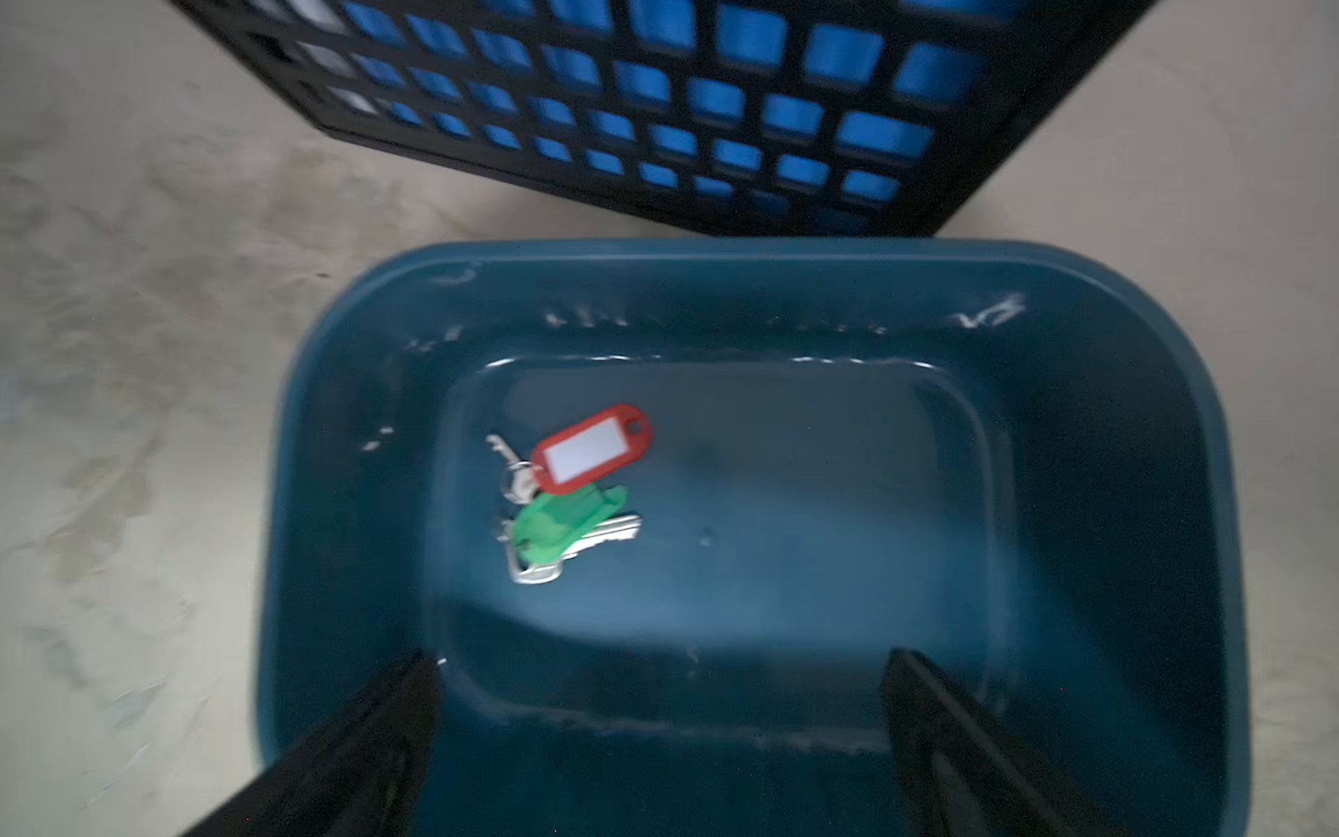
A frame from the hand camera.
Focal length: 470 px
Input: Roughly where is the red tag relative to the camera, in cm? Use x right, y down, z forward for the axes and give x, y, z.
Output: (-2.7, 1.3, 18.6)
